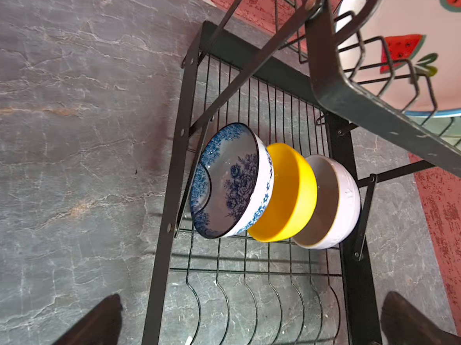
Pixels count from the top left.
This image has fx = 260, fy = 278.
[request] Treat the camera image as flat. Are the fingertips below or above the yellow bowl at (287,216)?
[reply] below
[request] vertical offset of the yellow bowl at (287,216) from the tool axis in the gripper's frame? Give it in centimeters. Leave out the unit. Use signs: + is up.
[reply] -8.5
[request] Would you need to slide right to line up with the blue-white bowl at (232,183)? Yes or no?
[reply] no
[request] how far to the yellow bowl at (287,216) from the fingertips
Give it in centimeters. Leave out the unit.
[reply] 18.3
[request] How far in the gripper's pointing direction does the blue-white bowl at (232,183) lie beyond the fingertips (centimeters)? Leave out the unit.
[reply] 22.0
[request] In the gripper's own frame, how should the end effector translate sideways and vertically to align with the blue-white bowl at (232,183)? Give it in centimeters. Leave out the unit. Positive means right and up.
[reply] [-2.1, -8.6]
